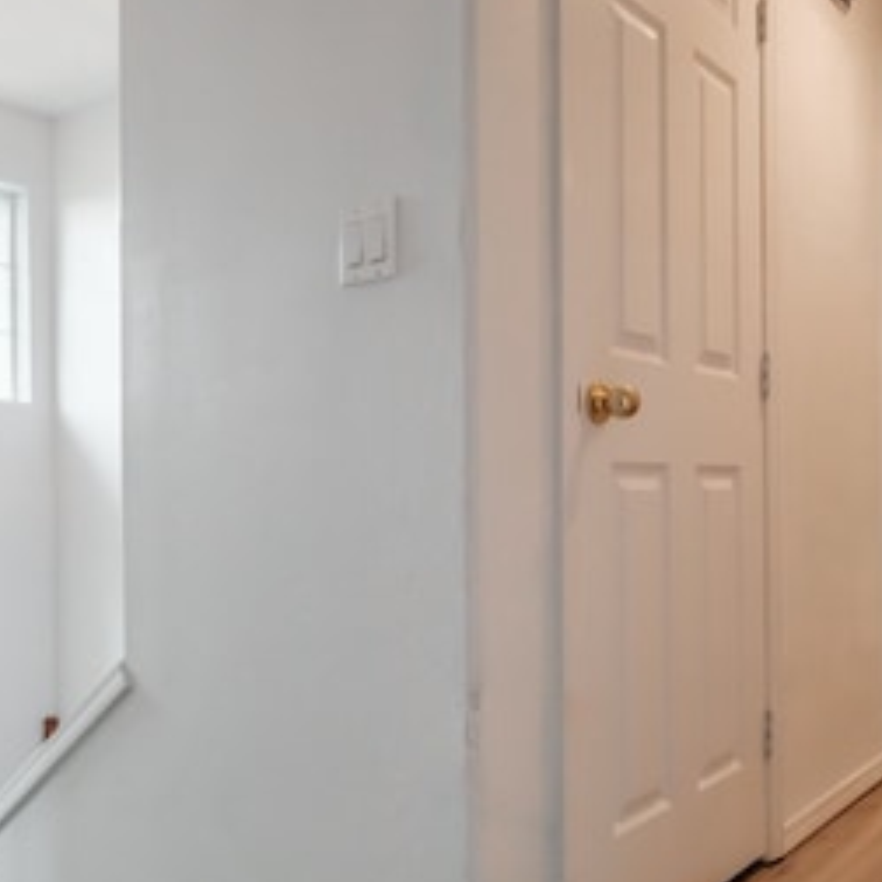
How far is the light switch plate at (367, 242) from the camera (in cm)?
140.1
